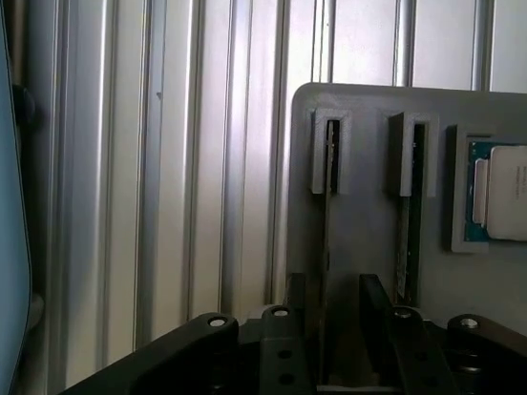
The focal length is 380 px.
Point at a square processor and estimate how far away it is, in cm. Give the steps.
Pixel: (522, 185)
Endpoints: (521, 240), (524, 145)
Apparent size = √((524 - 521)² + (240 - 145)²) = 95 px
Actual size ≈ 4.3 cm
Depth = focal length · actual size / apparent size = 380 · 4.3 / 95 = 17.2 cm
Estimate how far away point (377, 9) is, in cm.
18.5
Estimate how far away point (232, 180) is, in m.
0.19
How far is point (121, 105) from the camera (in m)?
0.18
